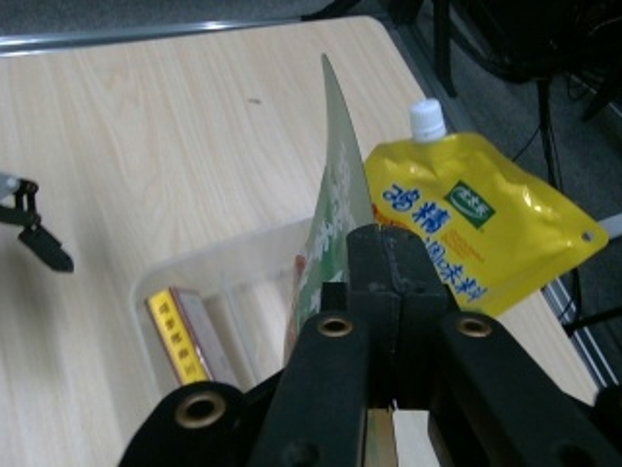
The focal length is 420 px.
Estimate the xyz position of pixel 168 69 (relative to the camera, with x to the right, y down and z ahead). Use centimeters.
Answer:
(-16.0, -18.5, 48.6)

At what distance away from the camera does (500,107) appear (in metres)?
1.474

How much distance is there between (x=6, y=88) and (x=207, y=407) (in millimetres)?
504

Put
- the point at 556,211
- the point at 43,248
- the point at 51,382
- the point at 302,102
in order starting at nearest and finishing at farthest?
the point at 556,211 < the point at 43,248 < the point at 51,382 < the point at 302,102

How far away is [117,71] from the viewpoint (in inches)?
18.63

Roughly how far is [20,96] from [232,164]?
21.7cm

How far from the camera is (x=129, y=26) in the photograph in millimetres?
1327

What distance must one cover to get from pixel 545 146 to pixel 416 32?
631mm

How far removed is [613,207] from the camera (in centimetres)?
137.0

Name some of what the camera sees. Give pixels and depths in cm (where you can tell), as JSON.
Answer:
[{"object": "packet", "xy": [333, 183]}, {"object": "single small yellow carton", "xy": [175, 337], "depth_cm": 30.1}]

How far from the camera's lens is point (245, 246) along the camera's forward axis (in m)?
0.330

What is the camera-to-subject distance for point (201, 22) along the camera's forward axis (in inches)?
52.81

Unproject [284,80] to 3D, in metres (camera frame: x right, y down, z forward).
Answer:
(-0.031, -0.183, 0.510)

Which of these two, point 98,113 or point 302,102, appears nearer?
point 98,113

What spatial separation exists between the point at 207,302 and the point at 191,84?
0.827 feet

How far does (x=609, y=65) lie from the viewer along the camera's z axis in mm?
1603

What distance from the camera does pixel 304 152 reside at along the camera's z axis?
472mm

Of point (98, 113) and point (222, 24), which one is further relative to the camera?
point (222, 24)
